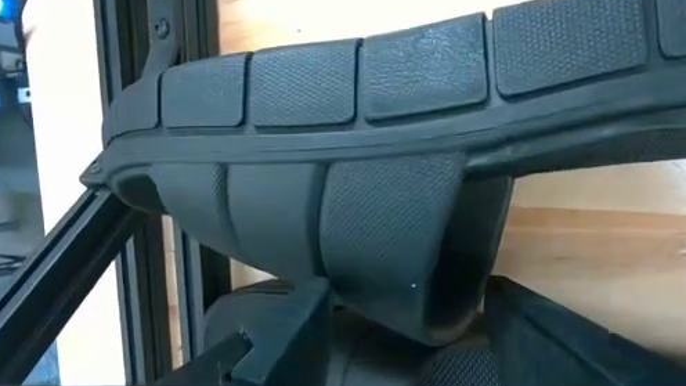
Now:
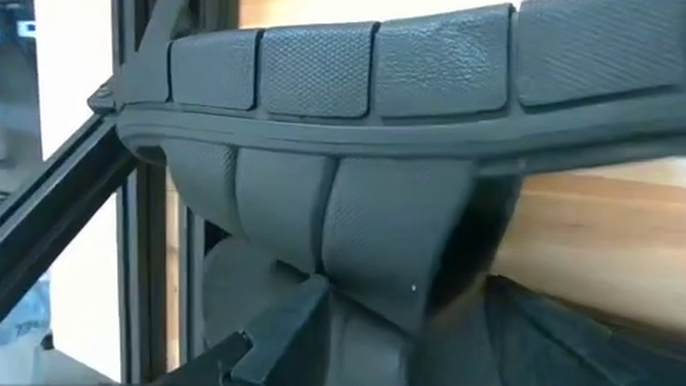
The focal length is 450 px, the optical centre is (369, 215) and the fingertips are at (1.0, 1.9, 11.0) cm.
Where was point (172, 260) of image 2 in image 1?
[173, 320]
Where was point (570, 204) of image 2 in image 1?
[555, 238]
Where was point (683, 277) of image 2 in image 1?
[671, 301]
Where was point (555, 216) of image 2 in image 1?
[542, 251]
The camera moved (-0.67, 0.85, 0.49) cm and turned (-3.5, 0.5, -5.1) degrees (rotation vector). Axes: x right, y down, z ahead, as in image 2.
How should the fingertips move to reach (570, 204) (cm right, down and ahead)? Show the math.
Match in image 1: (555, 238)
Lens distortion: small
Without the rotation = (555, 238) rotated by (3.5, -0.5, 5.1) degrees = (548, 227)
Shift in y = 227 − 204 = 23 px
Pixels from centre = 227 − 215 = 12 px
Depth = (focal length × move down − pixels from centre × move ahead) / shift = (450 × 0.85 − 12 × 0.49) / 23 = (382.5 − 5.88) / 23 = 376.62 / 23 = 16.4 cm
Right of the camera = (x − centre x) × depth / focal length = (570 − 369) × 16.4 / 450 = 7.3 cm
Down from the camera = (y − centre y) × depth / focal length = (204 − 215) × 16.4 / 450 = -0.4 cm
From the fingertips = (right, down, depth) − fingertips = (7.3, -0.4, 16.4) − (1.0, 1.9, 11.0) = (6.3, -2.3, 5.4) cm
If I closed now, would that point be between the fingertips? no
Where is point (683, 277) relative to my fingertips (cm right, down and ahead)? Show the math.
Match in image 1: (671, 301)
Lens distortion: small
Without the rotation = (671, 301) rotated by (3.5, -0.5, 5.1) degrees = (654, 298)
Shift in x = 654 − 683 = -29 px
Pixels from centre = 654 − 369 = 285 px
Depth = (focal length × move right − pixels from centre × move ahead) / shift = (450 × (-0.67) − 285 × 0.49) / (-29) = (-301.5 − 139.65) / (-29) = -441.15 / (-29) = 15.2 cm
Right of the camera ≈ 10.8 cm
Down from the camera ≈ 2.1 cm
From the fingertips = (right, down, depth) − fingertips = (10.8, 2.1, 15.2) − (1.0, 1.9, 11.0) = (9.8, 0.2, 4.2) cm
If I closed now, would that point be between the fingertips? no
